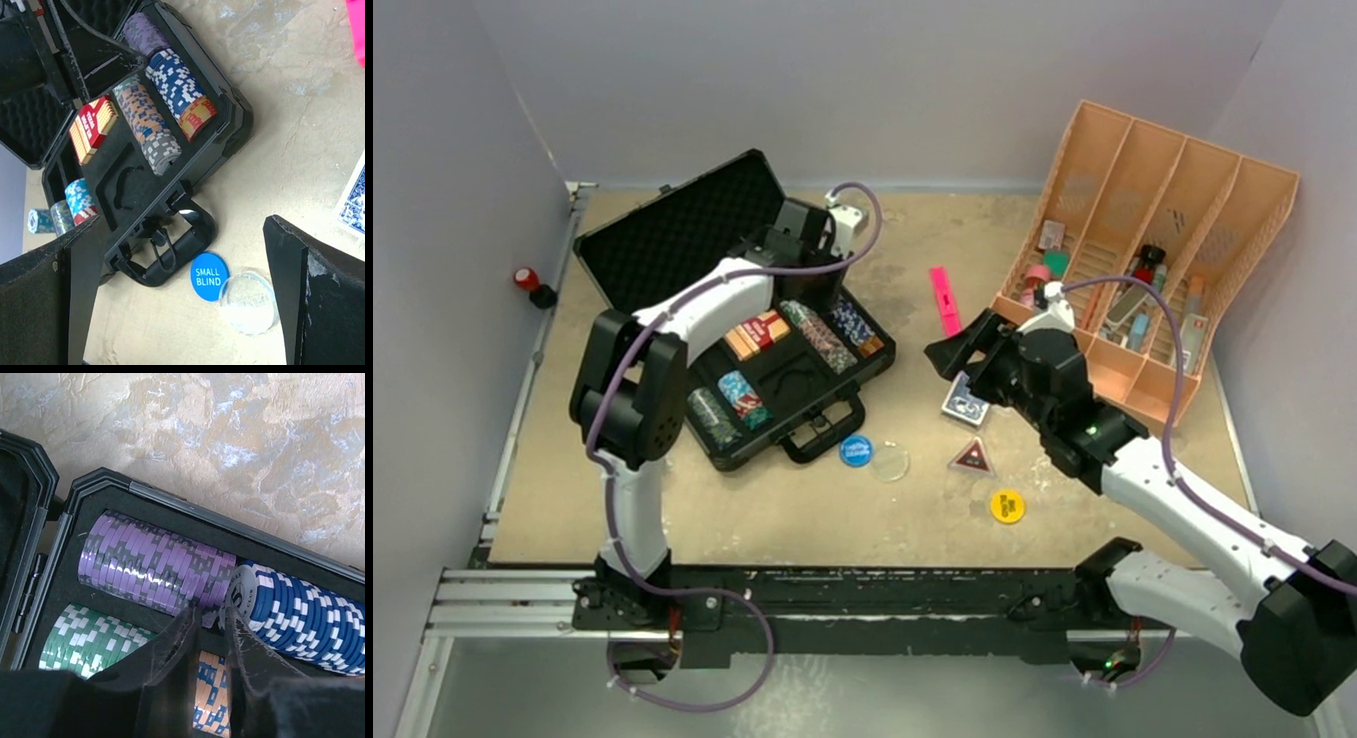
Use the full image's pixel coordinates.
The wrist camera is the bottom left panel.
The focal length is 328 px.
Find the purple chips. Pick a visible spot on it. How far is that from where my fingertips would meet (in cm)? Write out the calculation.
Where the fingertips would meet: pixel (212, 614), depth ≈ 14.8 cm
Purple chips: pixel (145, 564), depth ≈ 14.8 cm
Forward = object depth − fingertip depth = 14.8 − 14.8 = 0.0 cm
Right of the fingertips ≈ -3.0 cm
Down from the fingertips ≈ -2.2 cm
Straight-line distance = √(forward² + right² + down²) = √(0.0² + (-3.0)² + (-2.2)²) = 3.7 cm
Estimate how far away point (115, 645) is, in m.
0.155
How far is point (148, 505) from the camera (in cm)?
16.2
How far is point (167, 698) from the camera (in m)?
0.066
